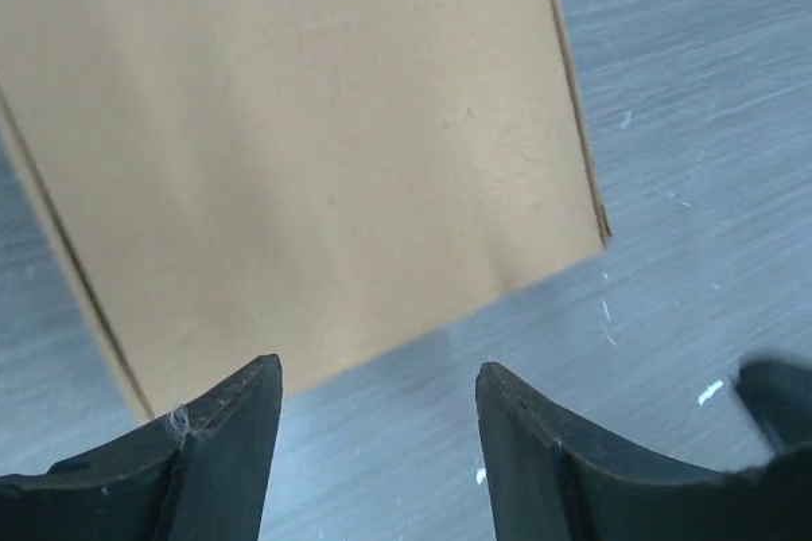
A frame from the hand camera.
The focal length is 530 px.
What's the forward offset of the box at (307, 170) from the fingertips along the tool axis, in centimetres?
Roughly 10.5 centimetres
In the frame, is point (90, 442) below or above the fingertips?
Below
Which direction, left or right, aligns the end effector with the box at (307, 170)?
Left
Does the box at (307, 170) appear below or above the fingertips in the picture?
Above
